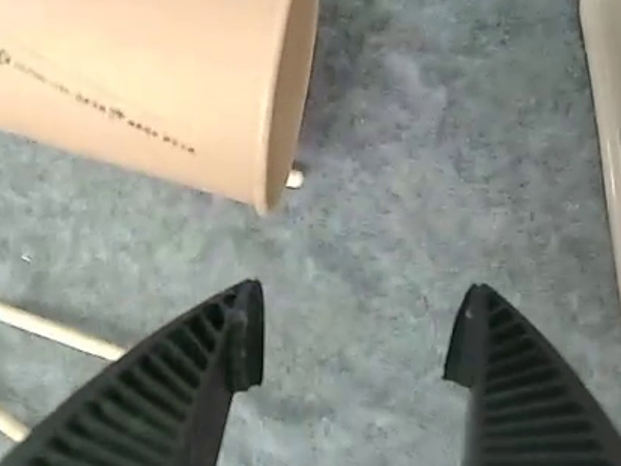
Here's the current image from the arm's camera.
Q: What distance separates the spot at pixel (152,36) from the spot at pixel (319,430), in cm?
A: 15.2
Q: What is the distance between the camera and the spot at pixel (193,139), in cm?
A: 15.8
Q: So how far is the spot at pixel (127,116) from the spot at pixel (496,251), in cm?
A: 13.2
